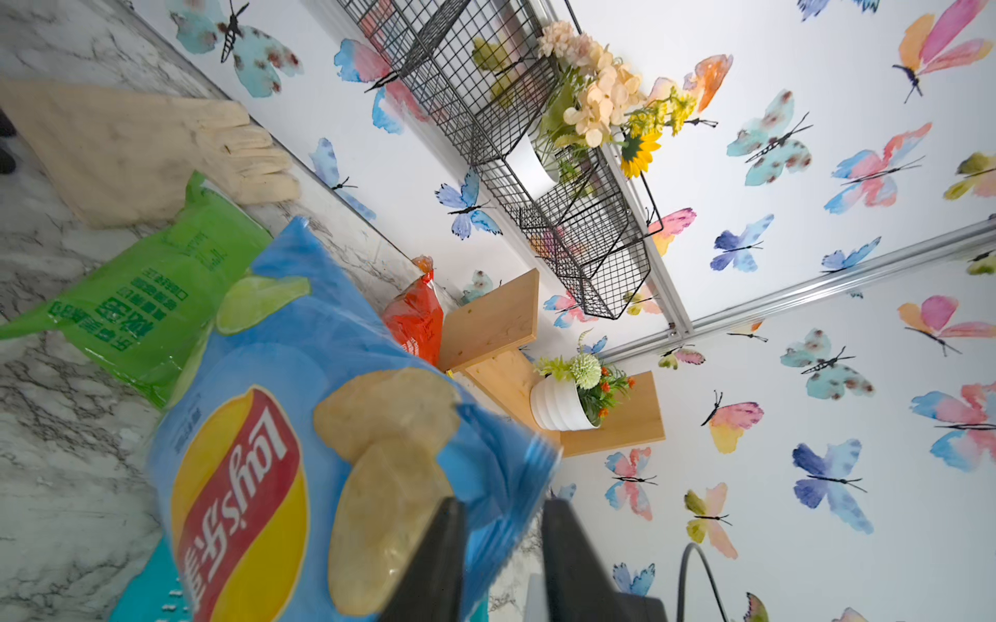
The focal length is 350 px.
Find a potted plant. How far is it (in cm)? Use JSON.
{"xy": [582, 387], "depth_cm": 68.3}
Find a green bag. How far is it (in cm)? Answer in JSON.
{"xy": [136, 314], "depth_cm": 27.7}
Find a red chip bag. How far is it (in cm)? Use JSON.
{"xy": [413, 314], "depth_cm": 48.2}
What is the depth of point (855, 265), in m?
0.72
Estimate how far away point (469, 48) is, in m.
0.43
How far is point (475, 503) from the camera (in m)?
0.09
